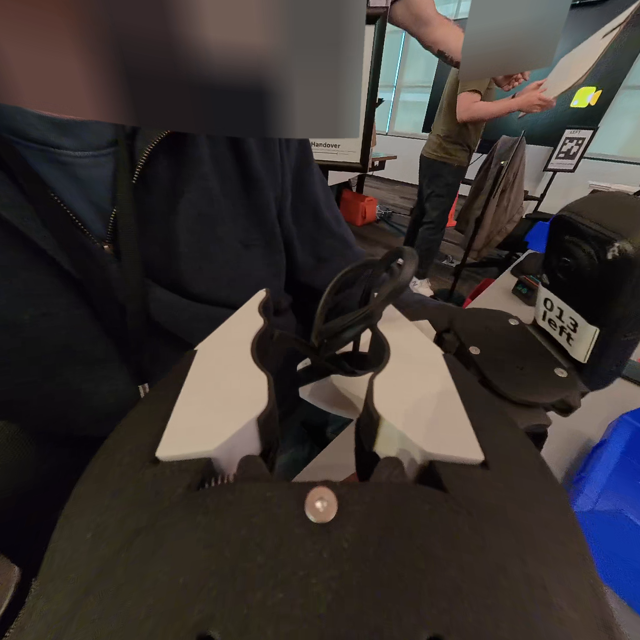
The dark zipped jacket at (207, 242) lies at roughly 25.5 centimeters from the camera.
Judging by eye, point (35, 161) is 18.2 centimeters from the camera.
Of point (537, 184) and point (110, 442), the one nearer the lens is point (110, 442).
The Euclidean distance from the dark zipped jacket at (207, 242) to point (179, 284) measures 4.8 centimeters.
Measured from the camera, the closer of point (605, 360) and point (184, 150) is point (605, 360).
The distance from the camera to point (143, 160) is 21.3 centimeters.
